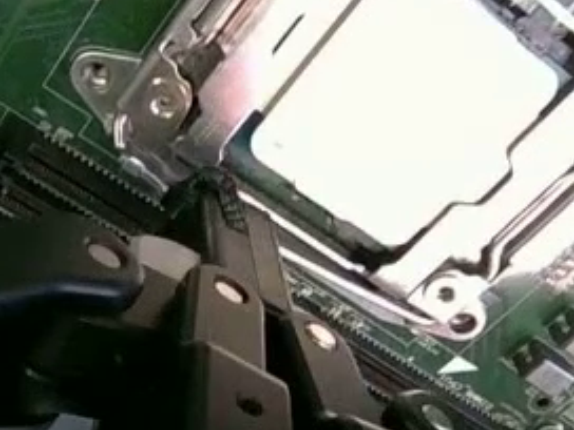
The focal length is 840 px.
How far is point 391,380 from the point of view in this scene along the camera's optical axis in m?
0.194

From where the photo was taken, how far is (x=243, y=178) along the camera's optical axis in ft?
0.535

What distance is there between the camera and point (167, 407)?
0.095 metres

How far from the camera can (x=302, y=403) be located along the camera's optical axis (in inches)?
4.36

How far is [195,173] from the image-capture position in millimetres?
159

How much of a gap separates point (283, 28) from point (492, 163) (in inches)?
1.86

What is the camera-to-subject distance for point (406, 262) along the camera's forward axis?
173 mm

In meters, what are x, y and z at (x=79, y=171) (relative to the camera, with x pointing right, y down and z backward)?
(-0.041, -0.009, -0.161)

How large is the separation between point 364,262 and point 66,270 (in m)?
0.081

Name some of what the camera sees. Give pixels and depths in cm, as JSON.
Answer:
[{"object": "cpu", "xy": [414, 106], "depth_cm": 15.5}]

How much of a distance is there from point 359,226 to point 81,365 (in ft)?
0.243

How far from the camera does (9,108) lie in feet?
0.516

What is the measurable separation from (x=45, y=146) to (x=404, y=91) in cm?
6.7

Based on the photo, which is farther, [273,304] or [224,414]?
[273,304]

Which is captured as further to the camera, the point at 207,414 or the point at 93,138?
the point at 93,138

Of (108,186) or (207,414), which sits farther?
(108,186)

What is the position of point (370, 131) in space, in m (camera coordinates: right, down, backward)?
(0.014, -0.015, -0.157)

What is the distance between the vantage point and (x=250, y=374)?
101mm
